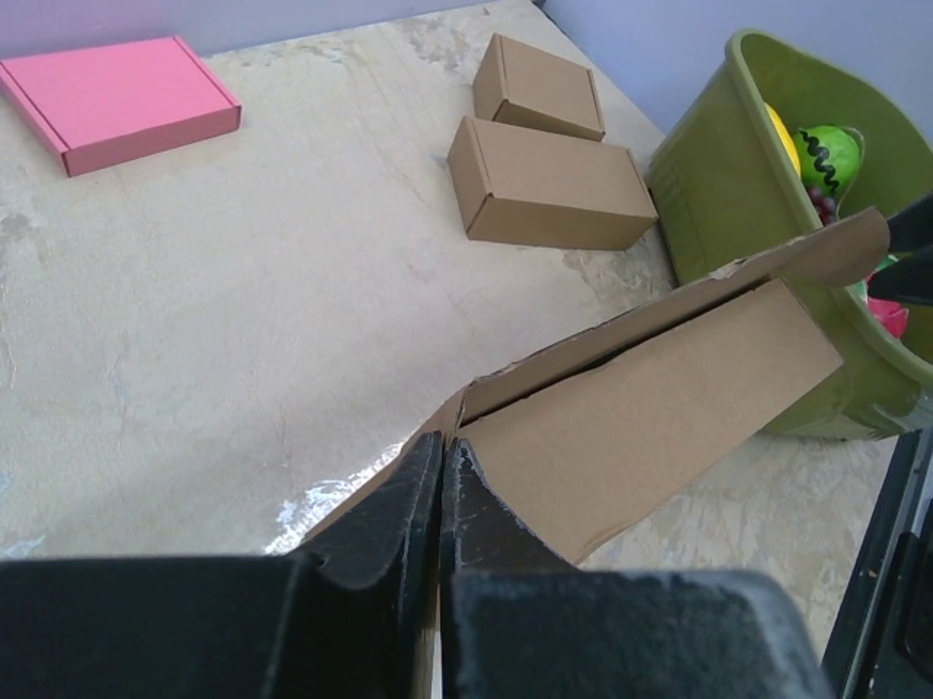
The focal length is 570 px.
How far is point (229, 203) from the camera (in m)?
0.417
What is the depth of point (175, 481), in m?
0.318
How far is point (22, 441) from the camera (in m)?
0.298
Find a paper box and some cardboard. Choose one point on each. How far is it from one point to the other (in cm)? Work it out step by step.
Paper box: pixel (105, 105), depth ≈ 38.4 cm
Cardboard: pixel (529, 88), depth ≈ 53.4 cm
Gap in the image plane ≈ 31.5 cm
Depth gap = 53.4 - 38.4 = 15.0 cm
Straight-line distance = √(gap in the image plane² + depth gap²) = √(31.5² + 15.0²) = 34.9 cm
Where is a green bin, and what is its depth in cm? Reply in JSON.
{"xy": [731, 195], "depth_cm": 49.3}
